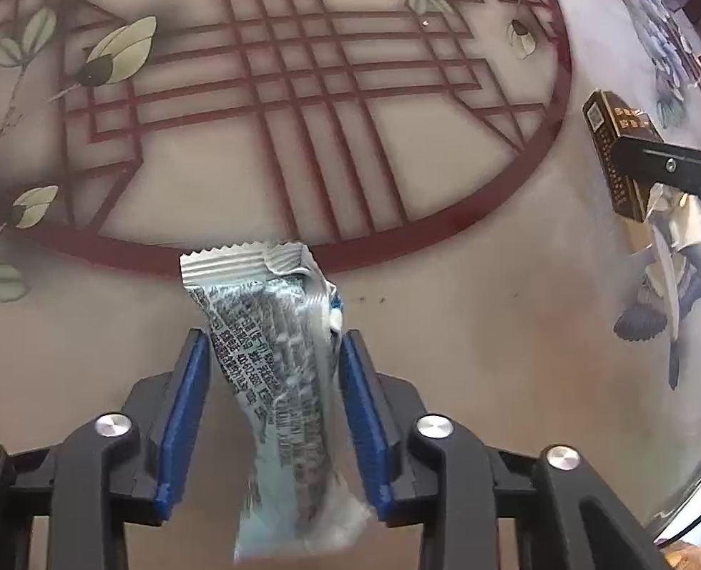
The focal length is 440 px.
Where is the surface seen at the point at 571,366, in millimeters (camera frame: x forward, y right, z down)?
(181, 102, 39)

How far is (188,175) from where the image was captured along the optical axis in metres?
0.14

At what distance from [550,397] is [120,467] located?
0.553ft

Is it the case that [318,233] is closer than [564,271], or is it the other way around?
[318,233]

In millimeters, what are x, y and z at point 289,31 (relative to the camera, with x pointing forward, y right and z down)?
(165, -23, -108)

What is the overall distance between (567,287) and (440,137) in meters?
0.09

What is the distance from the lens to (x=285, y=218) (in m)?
0.15

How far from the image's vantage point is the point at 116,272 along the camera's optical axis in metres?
0.13

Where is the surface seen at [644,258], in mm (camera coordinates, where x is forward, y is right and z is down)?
(210, 169, -9)

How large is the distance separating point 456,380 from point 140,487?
123 mm

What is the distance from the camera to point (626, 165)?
18.1 centimetres

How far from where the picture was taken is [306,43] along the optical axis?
167mm

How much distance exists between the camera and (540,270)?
7.19 inches

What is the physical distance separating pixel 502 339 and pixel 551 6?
0.736 ft

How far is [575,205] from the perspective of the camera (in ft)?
0.65

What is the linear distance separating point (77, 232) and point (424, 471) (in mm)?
129

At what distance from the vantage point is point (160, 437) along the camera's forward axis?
0.246ft

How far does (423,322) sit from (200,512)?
0.10 m

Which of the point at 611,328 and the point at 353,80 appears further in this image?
the point at 611,328

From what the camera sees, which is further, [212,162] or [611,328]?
[611,328]

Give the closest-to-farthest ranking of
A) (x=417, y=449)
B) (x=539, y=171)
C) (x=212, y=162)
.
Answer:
1. (x=417, y=449)
2. (x=212, y=162)
3. (x=539, y=171)

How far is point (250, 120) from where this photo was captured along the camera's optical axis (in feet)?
0.50

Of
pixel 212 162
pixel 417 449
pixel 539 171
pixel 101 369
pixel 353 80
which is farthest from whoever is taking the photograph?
pixel 539 171
